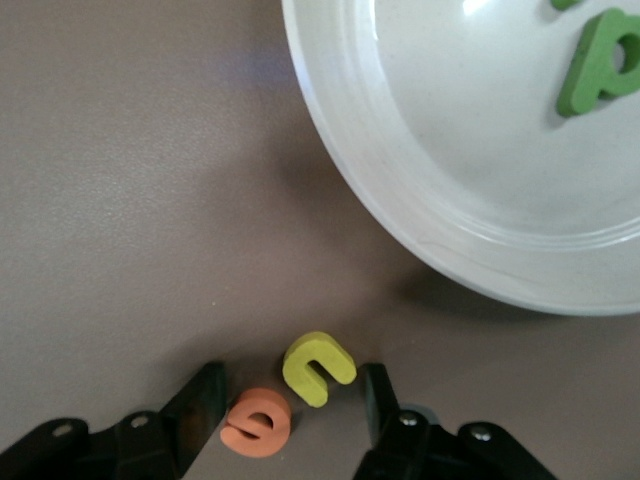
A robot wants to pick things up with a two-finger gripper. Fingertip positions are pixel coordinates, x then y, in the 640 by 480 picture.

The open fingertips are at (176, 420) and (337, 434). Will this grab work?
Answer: Yes

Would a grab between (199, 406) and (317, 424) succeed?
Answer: Yes

